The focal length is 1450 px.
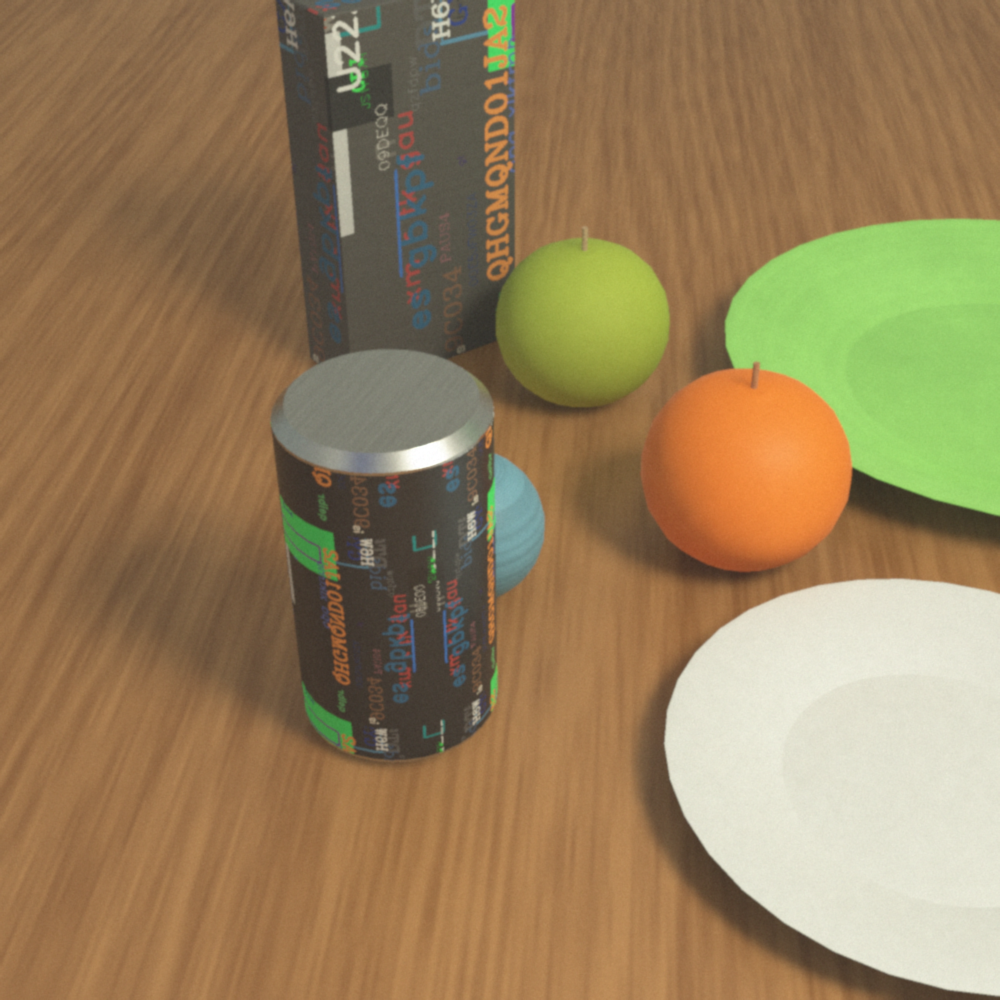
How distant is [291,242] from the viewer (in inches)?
31.14

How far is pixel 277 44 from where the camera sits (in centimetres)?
105.8

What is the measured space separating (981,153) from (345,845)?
0.638 metres

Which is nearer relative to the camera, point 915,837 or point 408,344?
point 915,837

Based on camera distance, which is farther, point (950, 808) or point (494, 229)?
point (494, 229)

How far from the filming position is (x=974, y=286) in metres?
0.727

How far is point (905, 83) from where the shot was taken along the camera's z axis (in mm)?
982

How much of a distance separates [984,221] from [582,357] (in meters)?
0.272

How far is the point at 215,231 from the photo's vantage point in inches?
31.62

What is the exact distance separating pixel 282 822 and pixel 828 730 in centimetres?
18.1

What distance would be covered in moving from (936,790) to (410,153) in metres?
0.337

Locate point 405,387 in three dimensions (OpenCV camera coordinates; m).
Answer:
(-0.028, -0.034, 0.433)

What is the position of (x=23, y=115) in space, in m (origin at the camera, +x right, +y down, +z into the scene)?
(-0.311, -0.251, 0.948)

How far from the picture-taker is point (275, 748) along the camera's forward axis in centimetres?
48.1

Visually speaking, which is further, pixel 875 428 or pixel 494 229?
pixel 494 229

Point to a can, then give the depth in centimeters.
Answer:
[390, 550], 41.9 centimeters

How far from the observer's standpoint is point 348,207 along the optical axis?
24.07 inches

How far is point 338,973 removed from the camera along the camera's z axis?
410mm
